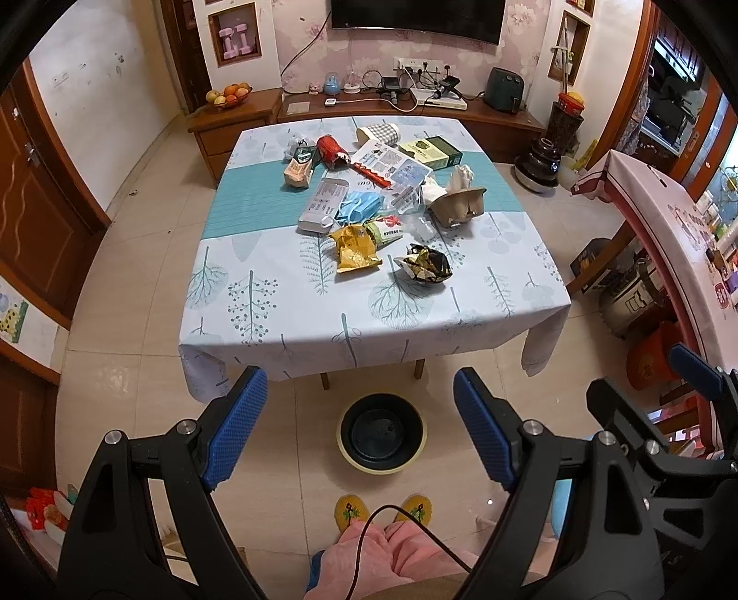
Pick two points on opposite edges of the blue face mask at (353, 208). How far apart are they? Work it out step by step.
True size ≈ 7.6 cm
Opposite edges: (339, 209), (380, 207)
Apparent size = √((380 - 339)² + (209 - 207)²) = 41 px
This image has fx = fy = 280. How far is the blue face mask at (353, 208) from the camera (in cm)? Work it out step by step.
Distance from the camera = focal length · true size / apparent size = 280 · 7.6 / 41 = 51.9 cm
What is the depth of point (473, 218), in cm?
50.9
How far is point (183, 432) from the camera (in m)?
0.078
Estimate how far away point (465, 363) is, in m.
1.020
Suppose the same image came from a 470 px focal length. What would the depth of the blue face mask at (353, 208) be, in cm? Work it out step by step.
Distance from the camera = focal length · true size / apparent size = 470 · 7.6 / 41 = 87.1 cm
